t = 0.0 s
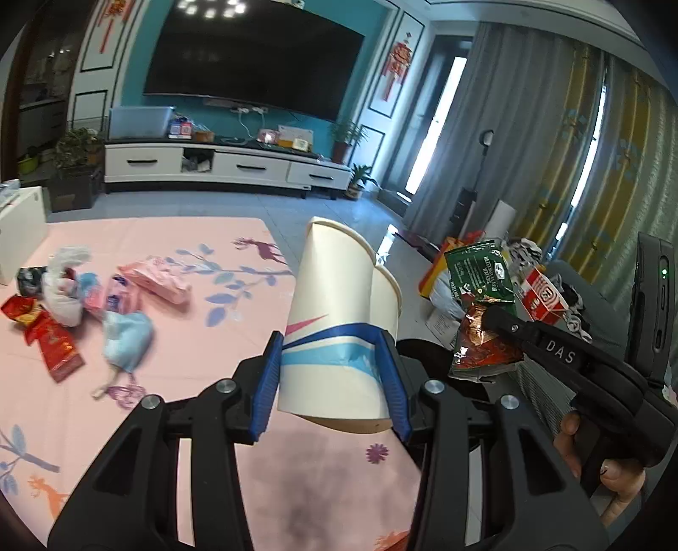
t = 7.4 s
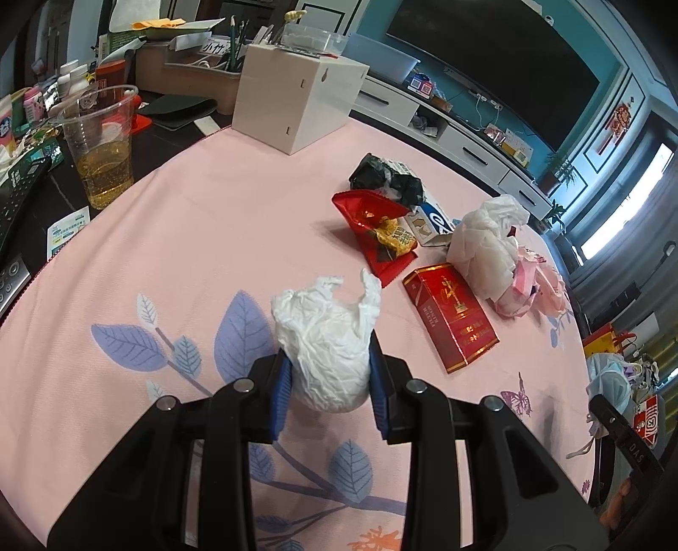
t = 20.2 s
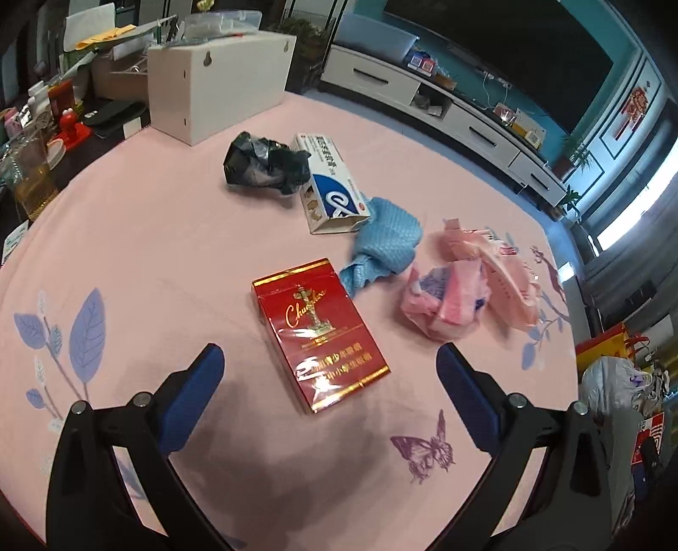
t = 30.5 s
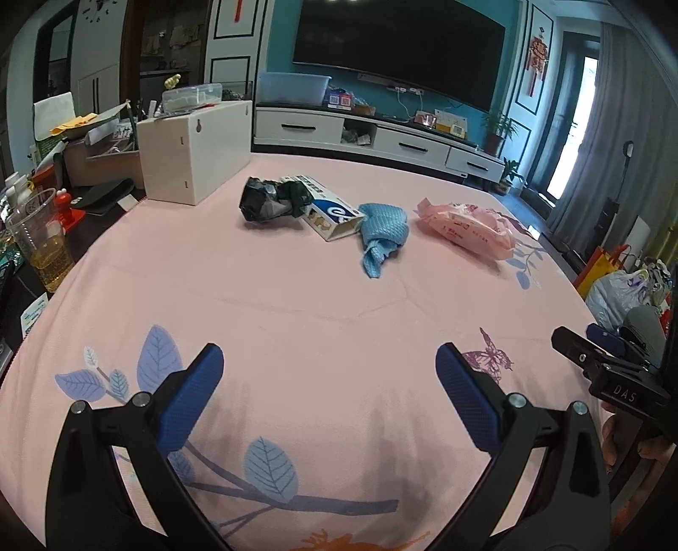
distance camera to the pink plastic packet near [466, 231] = 287 mm.
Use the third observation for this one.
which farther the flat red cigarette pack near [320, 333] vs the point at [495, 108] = The point at [495, 108].
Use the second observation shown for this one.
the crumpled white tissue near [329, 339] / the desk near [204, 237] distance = 135 mm.
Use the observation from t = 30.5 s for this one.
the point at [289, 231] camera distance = 283 mm.
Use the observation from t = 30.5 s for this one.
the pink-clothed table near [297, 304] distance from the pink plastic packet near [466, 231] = 224 mm.
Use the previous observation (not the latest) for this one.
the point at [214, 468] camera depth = 111 mm.
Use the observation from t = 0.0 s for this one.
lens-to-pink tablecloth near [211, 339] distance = 316 mm.
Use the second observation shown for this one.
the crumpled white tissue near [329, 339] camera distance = 98 mm.
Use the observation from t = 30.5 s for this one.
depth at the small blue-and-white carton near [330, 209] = 289 mm.
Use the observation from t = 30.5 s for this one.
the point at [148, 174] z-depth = 277 mm.
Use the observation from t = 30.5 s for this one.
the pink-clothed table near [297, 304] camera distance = 206 mm.
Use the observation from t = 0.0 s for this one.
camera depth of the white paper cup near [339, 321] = 100 mm.
